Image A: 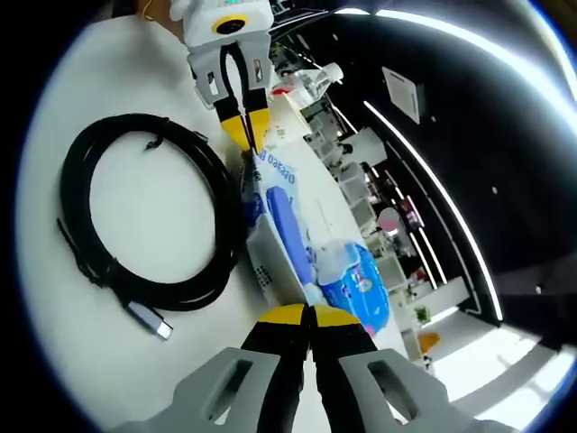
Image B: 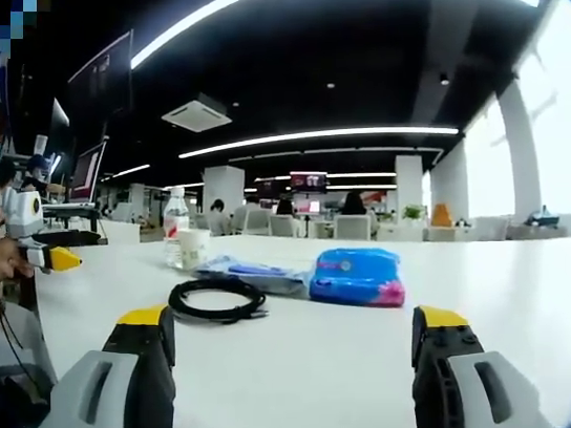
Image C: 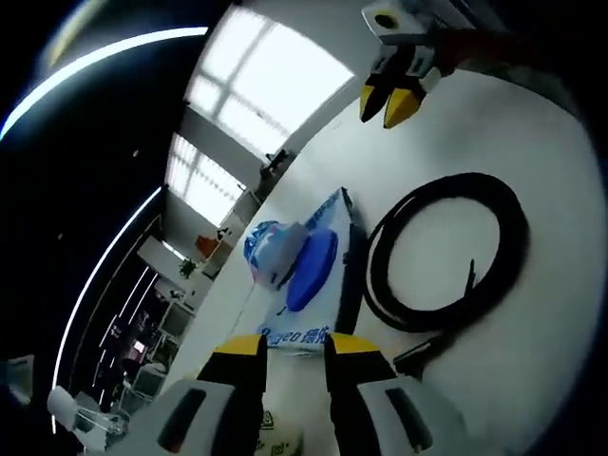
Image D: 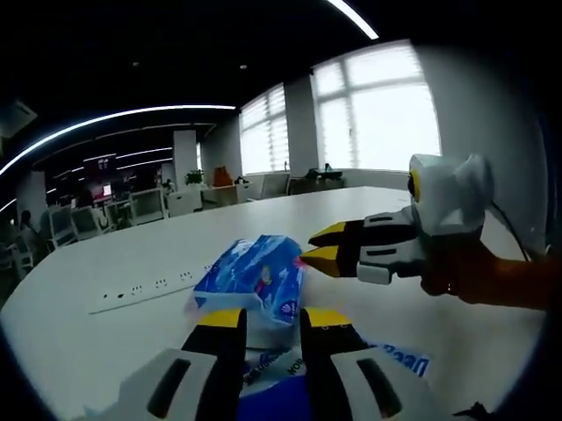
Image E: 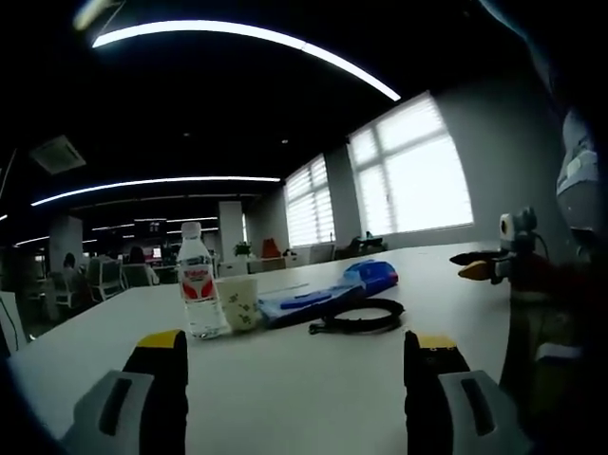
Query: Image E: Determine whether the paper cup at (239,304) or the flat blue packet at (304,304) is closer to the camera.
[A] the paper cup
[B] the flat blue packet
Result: [A]
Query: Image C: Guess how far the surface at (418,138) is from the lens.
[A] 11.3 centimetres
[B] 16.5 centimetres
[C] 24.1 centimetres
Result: [C]
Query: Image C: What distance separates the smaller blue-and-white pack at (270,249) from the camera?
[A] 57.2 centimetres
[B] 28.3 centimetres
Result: [B]
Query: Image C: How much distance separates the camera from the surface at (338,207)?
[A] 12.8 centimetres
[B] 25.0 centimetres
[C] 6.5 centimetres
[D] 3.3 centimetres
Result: [B]
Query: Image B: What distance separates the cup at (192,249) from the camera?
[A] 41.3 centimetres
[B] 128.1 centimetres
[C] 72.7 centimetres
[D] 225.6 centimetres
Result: [A]
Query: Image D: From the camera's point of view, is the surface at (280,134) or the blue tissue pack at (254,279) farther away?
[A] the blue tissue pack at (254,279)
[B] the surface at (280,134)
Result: [B]
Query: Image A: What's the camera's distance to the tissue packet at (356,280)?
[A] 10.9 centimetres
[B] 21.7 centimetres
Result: [B]
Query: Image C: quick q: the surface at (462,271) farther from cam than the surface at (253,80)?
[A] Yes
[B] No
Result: [B]
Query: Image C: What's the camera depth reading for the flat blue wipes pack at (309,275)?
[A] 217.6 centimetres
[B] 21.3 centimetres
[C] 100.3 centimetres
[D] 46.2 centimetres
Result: [B]
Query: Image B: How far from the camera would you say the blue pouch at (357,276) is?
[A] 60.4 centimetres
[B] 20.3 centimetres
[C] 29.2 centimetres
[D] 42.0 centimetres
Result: [C]
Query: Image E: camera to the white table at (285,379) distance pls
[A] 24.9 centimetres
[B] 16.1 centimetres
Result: [B]
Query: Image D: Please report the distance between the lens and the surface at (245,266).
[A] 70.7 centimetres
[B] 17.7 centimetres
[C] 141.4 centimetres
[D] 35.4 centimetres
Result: [B]
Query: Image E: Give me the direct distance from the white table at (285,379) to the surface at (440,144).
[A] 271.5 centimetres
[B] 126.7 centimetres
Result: [A]
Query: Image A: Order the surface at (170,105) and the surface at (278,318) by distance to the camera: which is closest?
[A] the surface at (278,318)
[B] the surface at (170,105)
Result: [A]
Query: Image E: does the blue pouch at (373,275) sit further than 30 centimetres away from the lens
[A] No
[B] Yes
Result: [B]
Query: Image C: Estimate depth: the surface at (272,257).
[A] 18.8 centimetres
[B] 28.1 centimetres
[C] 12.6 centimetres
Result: [B]
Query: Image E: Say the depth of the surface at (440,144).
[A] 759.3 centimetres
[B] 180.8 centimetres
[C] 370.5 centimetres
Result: [B]
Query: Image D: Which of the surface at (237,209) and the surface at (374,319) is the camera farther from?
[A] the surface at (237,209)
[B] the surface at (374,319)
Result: [A]
